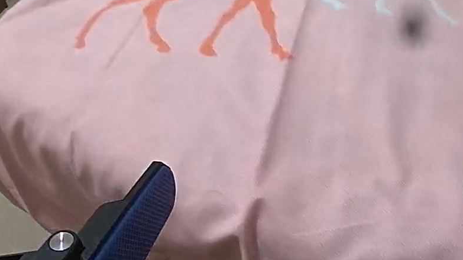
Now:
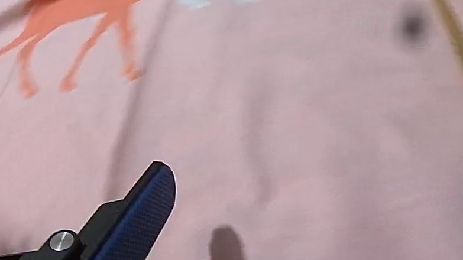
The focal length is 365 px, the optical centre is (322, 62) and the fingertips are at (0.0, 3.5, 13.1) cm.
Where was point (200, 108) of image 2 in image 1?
[348, 98]
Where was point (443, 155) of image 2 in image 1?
out of view
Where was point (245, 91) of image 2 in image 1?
[386, 92]
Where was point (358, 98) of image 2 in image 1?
out of view
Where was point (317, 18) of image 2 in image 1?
[443, 41]
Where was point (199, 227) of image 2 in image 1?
[348, 197]
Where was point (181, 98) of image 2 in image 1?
[330, 87]
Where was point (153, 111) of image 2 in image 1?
[304, 92]
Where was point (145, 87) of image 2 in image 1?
[294, 69]
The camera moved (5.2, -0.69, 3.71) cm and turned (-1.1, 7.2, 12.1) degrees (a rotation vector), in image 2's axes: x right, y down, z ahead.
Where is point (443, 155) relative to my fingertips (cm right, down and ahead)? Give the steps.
Match in image 1: out of view, so can't triangulate
Depth by eye ≈ 14.4 cm
Right of the camera ≈ 5.1 cm
Down from the camera ≈ 3.9 cm
Offset = (right, down, depth) - fingertips = (5.1, 3.9, 14.4) - (0.0, 3.5, 13.1) = (5.1, 0.4, 1.3) cm
If I closed now, would that point be between the fingertips? no
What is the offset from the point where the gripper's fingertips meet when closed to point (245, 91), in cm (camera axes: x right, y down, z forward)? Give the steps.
Match in image 1: (386, 92)
Lens distortion: small
Without the rotation = (386, 92) rotated by (1.1, -7.2, -12.1) degrees = (344, 76)
Shift in x = 344 - 245 = 99 px
Pixels from centre = 344 - 322 = 22 px
Depth = (focal length · move right - pixels from centre · move ahead) / shift = (365 · 5.2 - 22 · 3.71) / 99 = (1898 - 81.62) / 99 = 1816.38 / 99 = 18.3 cm
Right of the camera = (x - centre x) · depth / focal length = (245 - 322) · 18.3 / 365 = -3.9 cm
Down from the camera = (y - centre y) · depth / focal length = (91 - 62) · 18.3 / 365 = 1.5 cm
Offset = (right, down, depth) - fingertips = (-3.9, 1.5, 18.3) - (0.0, 3.5, 13.1) = (-3.9, -2.0, 5.2) cm
If I closed now, would that point be between the fingertips? no
